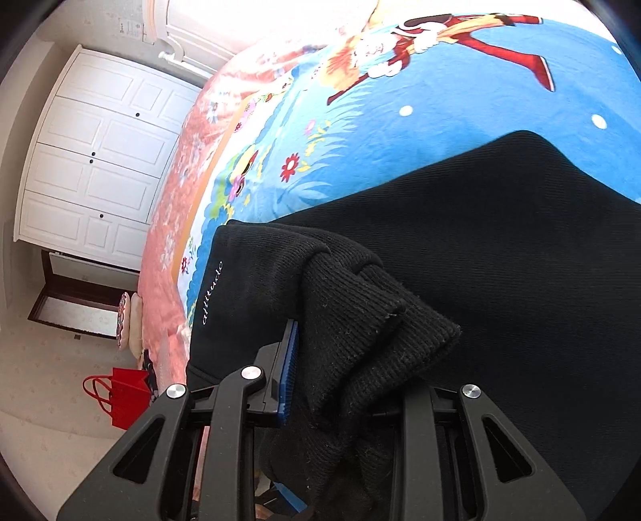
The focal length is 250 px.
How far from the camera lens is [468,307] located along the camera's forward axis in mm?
104

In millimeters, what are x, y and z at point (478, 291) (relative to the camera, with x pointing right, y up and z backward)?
(75, -12, -101)

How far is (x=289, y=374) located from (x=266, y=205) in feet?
0.846

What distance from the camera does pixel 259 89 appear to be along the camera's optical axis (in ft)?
1.800

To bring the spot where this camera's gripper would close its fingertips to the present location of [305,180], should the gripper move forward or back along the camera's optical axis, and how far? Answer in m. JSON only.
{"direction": "forward", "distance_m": 0.128}

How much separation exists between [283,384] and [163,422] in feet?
0.140

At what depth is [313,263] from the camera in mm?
116

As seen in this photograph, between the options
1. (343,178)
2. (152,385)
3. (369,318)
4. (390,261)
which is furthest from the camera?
(152,385)

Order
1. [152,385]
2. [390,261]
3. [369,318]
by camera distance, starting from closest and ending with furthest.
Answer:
[369,318] < [390,261] < [152,385]

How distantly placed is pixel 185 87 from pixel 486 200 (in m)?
2.307

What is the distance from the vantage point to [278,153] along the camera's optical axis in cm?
32.3

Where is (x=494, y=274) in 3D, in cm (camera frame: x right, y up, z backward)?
(8.1, -0.4, -9.7)

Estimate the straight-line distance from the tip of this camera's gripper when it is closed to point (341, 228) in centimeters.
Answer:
7.3

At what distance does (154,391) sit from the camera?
74.4 centimetres

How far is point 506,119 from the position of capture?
11.5 cm

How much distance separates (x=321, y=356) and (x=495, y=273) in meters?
0.088

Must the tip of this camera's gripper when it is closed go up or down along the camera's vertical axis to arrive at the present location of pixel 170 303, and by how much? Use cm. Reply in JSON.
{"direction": "down", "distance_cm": 8.5}

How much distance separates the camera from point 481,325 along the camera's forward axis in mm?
97

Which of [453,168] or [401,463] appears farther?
[453,168]

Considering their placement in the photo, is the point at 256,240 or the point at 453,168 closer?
the point at 453,168

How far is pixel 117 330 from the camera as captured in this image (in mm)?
1152

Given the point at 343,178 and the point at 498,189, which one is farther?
the point at 343,178

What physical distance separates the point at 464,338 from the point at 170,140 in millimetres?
2264

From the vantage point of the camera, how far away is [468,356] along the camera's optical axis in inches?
3.91

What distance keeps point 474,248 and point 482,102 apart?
0.129 m

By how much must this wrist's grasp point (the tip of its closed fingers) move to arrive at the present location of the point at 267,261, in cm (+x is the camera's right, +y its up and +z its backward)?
(-3.4, 3.9, -1.5)

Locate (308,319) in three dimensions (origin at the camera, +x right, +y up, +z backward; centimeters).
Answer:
(-0.6, -2.4, -10.7)
